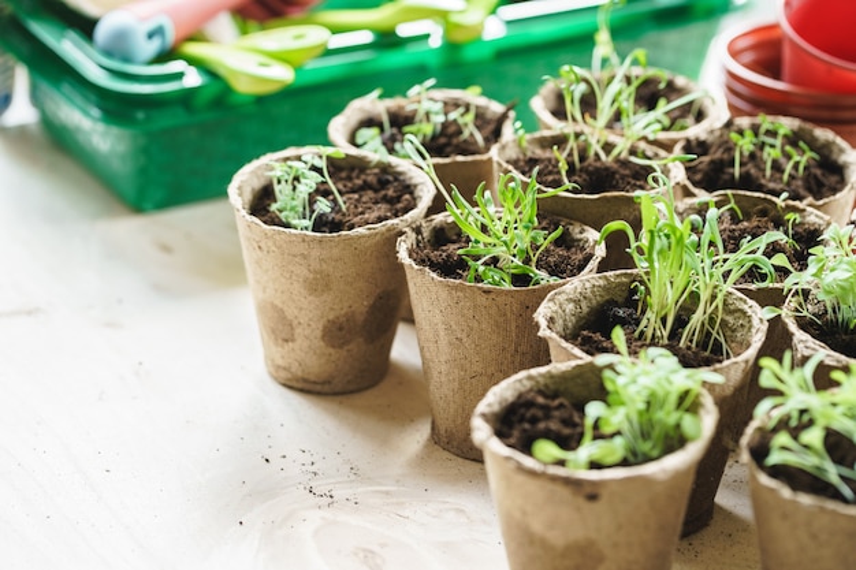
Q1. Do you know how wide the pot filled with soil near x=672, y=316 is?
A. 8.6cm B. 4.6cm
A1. A

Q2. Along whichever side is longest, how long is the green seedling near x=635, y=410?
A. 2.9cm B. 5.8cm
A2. B

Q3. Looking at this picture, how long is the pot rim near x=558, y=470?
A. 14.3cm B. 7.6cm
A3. B

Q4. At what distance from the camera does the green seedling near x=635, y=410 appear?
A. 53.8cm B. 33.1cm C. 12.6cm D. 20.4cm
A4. A

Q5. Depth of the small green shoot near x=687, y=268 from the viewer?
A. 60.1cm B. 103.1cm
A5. A

